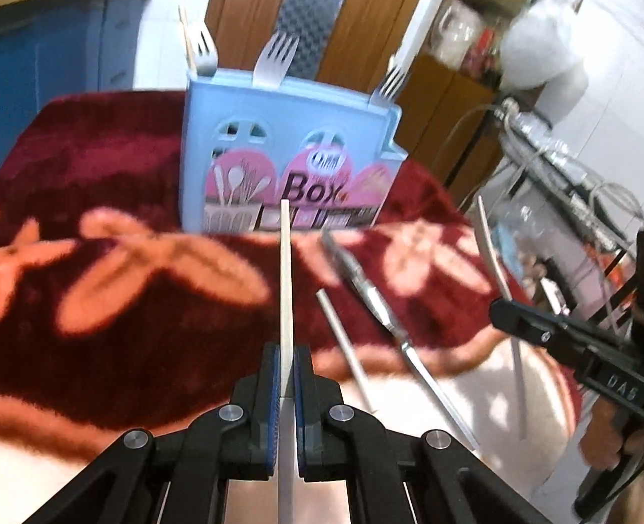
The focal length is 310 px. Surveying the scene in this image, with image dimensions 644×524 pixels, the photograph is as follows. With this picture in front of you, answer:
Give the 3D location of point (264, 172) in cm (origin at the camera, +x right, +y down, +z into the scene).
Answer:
(-3.9, -6.2, 20.5)

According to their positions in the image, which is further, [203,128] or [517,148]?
[517,148]

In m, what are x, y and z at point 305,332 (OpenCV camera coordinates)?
(-0.010, 0.043, 0.186)

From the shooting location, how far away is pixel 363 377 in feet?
0.569

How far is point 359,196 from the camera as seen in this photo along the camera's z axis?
0.264 m

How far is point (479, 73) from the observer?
842 mm

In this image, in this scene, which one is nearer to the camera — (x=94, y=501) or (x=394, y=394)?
(x=94, y=501)

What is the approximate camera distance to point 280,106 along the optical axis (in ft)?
0.580

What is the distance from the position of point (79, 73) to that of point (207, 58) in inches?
33.60

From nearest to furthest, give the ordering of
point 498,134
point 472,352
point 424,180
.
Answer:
1. point 472,352
2. point 424,180
3. point 498,134

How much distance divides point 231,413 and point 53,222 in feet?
0.755

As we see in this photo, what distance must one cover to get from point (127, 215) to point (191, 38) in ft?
0.494

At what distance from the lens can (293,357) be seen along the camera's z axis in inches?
4.47

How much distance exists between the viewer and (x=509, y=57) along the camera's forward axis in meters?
0.510

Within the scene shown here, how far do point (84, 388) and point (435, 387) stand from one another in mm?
211

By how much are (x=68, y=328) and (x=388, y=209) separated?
338 millimetres

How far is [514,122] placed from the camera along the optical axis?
17.08 inches

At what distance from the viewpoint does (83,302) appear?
0.459ft

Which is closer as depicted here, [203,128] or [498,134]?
[203,128]

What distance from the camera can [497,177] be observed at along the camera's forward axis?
705 mm

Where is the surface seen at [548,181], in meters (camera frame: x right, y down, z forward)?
(0.354, -0.126, 0.372)

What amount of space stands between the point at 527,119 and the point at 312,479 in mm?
638

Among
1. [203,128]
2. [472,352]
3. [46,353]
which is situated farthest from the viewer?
[472,352]
